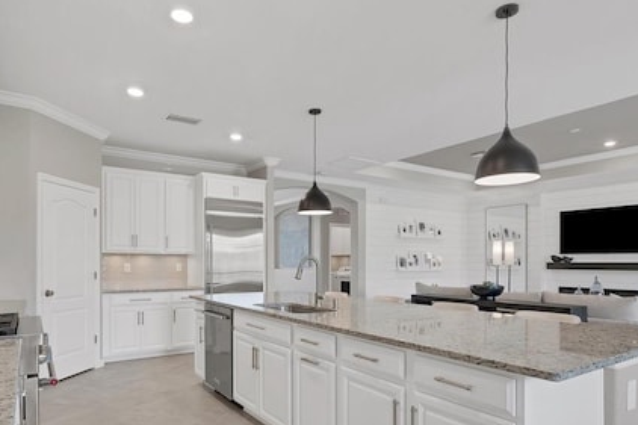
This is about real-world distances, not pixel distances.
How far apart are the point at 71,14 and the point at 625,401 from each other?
3485 millimetres

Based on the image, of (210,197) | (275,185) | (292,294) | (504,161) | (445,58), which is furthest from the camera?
(275,185)

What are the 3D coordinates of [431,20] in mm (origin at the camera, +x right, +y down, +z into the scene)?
(681, -1171, 2863)

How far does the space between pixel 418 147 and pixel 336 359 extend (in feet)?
13.7

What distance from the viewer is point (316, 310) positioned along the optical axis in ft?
10.3

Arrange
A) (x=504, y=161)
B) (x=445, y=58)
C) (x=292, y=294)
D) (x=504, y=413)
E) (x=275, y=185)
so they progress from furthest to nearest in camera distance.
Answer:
(x=275, y=185) > (x=292, y=294) > (x=445, y=58) > (x=504, y=161) > (x=504, y=413)

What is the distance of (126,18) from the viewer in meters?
2.71

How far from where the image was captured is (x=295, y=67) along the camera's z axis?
137 inches

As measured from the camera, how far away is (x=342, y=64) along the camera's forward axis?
11.3ft

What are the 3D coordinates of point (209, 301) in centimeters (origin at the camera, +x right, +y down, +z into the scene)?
(-98, 80, 383)

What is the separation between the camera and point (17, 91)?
372 cm

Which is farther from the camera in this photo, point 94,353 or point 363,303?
point 94,353

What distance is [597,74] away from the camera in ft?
12.3

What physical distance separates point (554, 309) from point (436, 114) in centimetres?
228

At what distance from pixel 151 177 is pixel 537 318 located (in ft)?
14.7

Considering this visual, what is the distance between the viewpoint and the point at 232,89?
3849 millimetres

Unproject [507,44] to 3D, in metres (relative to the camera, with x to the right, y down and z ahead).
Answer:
(1.26, -1.12, 3.17)

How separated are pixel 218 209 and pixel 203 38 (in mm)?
3052

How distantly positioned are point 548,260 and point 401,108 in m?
5.42

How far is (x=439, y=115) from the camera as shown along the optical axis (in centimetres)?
469

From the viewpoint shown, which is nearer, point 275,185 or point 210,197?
point 210,197

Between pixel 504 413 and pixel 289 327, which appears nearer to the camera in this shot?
pixel 504 413

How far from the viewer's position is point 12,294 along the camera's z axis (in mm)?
3701
